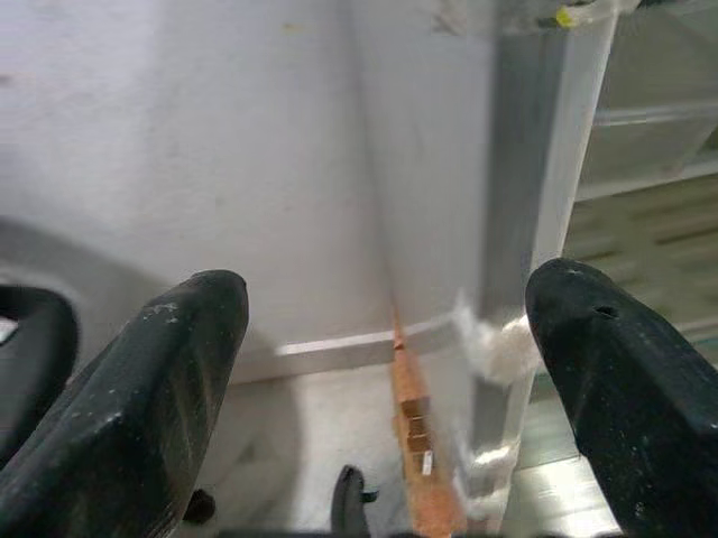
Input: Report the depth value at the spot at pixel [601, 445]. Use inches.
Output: About 2.9 in.
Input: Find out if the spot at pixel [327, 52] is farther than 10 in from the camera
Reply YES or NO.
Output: YES.
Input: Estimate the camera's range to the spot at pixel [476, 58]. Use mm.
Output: About 121 mm.
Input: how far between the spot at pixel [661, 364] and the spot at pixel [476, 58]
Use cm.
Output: About 9.2 cm.
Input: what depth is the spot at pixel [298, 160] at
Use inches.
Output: About 24.4 in.
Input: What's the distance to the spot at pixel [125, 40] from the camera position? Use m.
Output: About 0.503 m.
